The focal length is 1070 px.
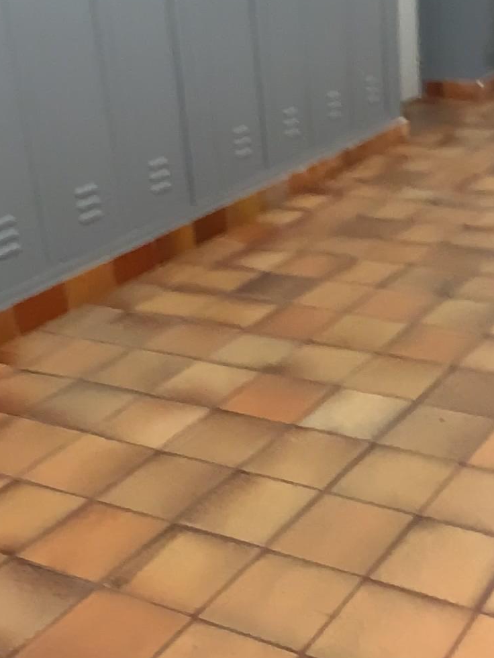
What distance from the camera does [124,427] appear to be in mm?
2971

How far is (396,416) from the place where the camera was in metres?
2.88

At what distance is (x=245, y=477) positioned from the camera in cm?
267

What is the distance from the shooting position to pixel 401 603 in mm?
2142

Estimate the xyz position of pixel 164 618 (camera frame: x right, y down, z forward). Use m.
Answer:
(-0.16, 0.57, 2.17)

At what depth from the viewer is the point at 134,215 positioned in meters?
4.14

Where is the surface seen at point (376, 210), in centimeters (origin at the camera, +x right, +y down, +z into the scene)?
(57, -52, 470)

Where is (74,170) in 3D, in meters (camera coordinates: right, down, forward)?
(-0.61, -0.56, 3.82)

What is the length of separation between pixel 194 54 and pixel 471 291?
1520mm

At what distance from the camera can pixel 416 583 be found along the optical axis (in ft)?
7.22

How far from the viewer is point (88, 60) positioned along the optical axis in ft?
12.5

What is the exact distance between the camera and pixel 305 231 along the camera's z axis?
4.47m

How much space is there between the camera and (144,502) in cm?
259
